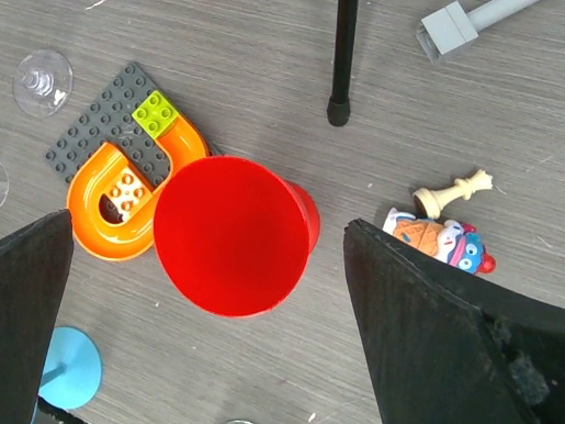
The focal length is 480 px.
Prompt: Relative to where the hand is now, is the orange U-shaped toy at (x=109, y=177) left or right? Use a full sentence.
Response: To reach the orange U-shaped toy at (x=109, y=177), the hand has to go left.

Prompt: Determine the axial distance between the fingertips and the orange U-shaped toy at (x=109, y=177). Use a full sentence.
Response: Projected onto the approach axis, the distance from the fingertips to the orange U-shaped toy at (x=109, y=177) comes to 180 millimetres.

